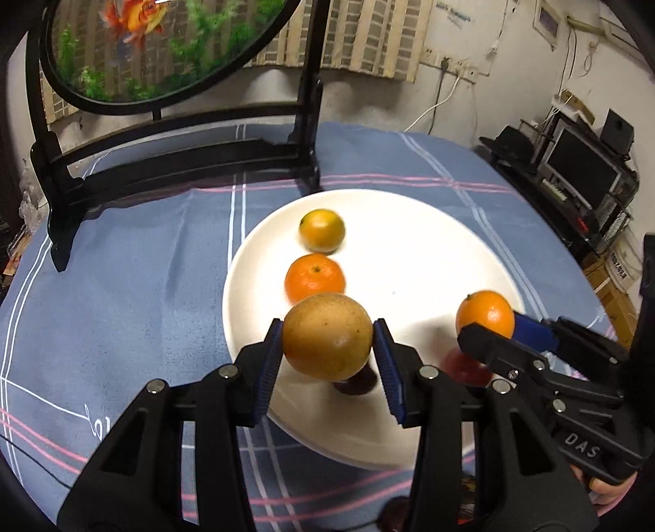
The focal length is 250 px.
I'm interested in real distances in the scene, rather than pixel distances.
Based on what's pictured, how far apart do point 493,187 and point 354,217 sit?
30.8 centimetres

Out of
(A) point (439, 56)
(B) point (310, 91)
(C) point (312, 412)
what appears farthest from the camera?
(A) point (439, 56)

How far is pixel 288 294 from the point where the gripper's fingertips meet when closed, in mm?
52

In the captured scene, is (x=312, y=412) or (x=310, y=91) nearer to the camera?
(x=312, y=412)

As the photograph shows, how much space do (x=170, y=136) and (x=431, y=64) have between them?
0.97 m

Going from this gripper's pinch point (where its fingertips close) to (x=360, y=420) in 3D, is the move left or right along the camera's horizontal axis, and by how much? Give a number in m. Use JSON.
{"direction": "right", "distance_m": 0.021}

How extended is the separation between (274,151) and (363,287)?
185 mm

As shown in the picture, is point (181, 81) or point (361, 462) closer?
point (361, 462)

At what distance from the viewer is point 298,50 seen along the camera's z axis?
564 mm

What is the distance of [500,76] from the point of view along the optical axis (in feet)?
2.45

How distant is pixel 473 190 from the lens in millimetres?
340

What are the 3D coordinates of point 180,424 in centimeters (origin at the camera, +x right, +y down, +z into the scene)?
(-5.1, 5.7, 6.2)

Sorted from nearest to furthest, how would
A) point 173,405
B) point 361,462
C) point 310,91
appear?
point 173,405 → point 361,462 → point 310,91

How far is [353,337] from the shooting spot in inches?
4.29

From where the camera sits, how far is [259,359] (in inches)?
3.40

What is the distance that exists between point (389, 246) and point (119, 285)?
10.46 inches

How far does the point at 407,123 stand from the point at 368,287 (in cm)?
96.7

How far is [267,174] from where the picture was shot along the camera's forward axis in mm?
318

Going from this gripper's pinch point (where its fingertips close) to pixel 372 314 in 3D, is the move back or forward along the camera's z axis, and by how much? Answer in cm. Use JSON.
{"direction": "forward", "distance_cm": 6.5}

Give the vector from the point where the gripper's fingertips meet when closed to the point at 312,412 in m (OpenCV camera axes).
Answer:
(-0.008, 0.057, 0.000)

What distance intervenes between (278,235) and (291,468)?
7.02 inches

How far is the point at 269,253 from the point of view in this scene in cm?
19.9

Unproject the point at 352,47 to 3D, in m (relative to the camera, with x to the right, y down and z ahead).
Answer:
(0.078, -0.667, 0.582)

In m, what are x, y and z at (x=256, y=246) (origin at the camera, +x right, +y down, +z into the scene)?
(-0.056, -0.010, 0.193)

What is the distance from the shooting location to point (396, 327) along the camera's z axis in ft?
0.62

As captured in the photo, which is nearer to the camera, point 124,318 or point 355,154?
point 124,318

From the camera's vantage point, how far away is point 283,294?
19.1 cm
